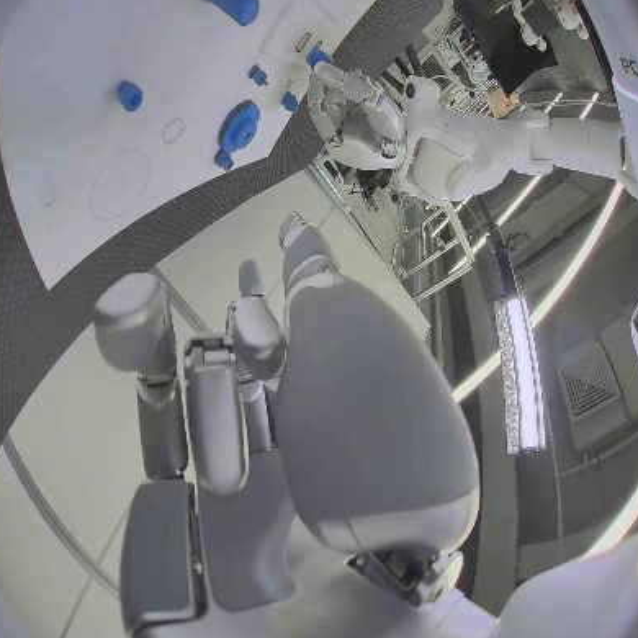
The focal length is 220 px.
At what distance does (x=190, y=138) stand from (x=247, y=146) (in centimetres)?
14.3

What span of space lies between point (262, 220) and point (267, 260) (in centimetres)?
20.4

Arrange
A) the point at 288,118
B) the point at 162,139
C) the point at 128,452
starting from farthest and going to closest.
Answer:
the point at 128,452 → the point at 288,118 → the point at 162,139

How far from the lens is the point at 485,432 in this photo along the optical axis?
6.024 ft

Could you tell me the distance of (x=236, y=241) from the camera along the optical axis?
3.724 ft

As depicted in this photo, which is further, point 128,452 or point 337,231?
point 337,231

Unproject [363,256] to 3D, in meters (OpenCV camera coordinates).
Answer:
(0.280, -0.311, 1.334)

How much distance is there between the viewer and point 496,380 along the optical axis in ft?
6.197

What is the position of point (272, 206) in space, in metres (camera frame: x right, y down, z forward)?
(-0.282, -0.549, 1.265)

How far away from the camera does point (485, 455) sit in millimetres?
1750

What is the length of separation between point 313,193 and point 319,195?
0.049 m

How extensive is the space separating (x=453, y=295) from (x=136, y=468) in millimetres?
3456

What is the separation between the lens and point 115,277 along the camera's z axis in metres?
0.224

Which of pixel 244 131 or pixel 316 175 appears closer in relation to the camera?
pixel 244 131

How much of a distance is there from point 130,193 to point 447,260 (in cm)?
352.4

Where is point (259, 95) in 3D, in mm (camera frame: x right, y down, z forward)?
(-74, -230, 221)

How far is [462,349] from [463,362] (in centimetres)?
13.9

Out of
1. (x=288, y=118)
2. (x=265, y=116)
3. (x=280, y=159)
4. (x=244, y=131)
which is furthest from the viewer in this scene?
(x=280, y=159)

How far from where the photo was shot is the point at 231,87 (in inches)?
6.81

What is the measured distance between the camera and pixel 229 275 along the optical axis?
1106mm

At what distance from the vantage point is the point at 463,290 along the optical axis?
255.8cm

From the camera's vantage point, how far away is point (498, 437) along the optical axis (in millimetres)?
1684

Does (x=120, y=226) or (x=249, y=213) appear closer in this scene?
(x=120, y=226)
